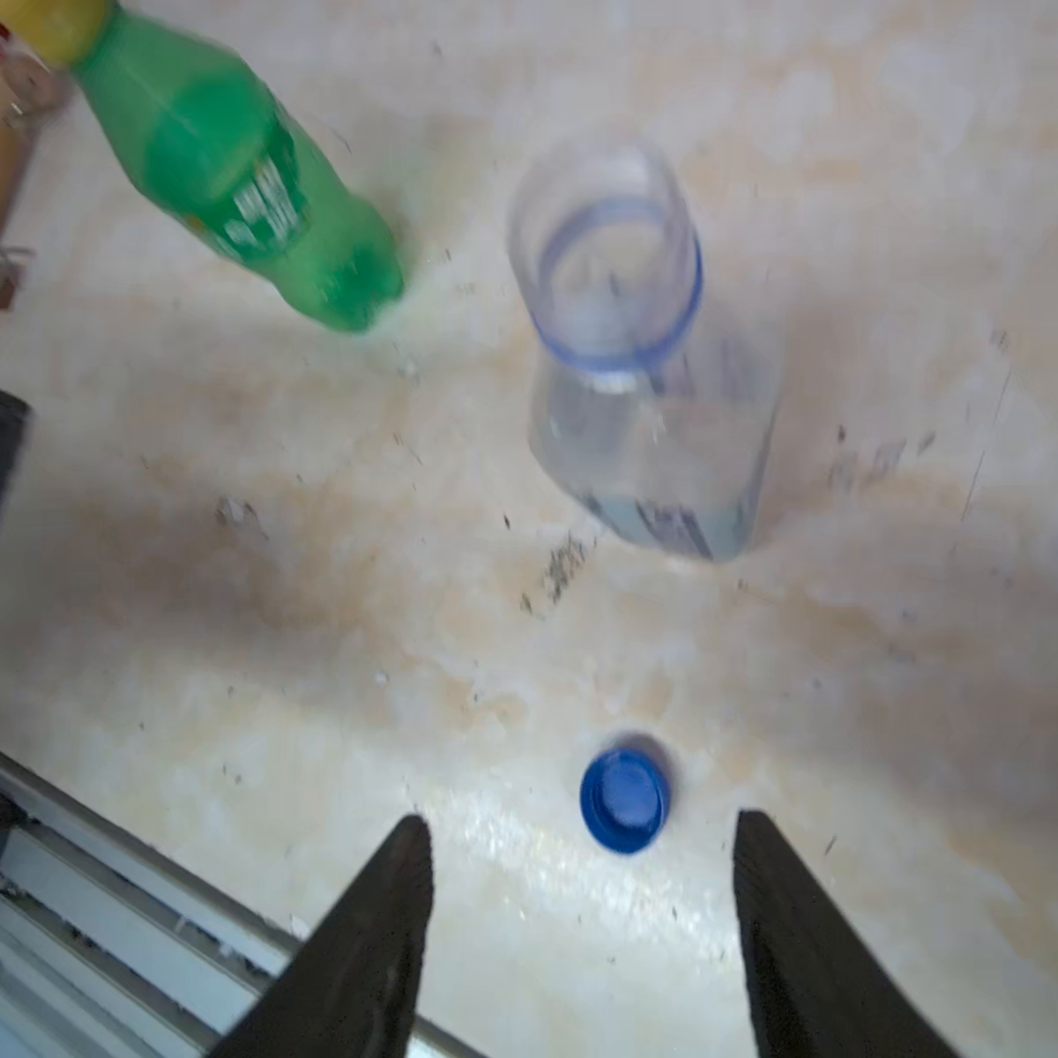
(1) Planning a pinch grasp on the blue cap near (622,791): how wide is it?
(A) 0.007 m (B) 0.015 m (C) 0.033 m
Solution: (C)
(2) hey which is further back, the green bottle or the yellow cap near (63,49)
(A) the yellow cap (B) the green bottle
Solution: (B)
(3) Looking at this photo, what's the depth of the blue cap near (622,791)?
(A) 0.433 m (B) 0.228 m (C) 0.120 m (D) 0.063 m
Solution: (B)
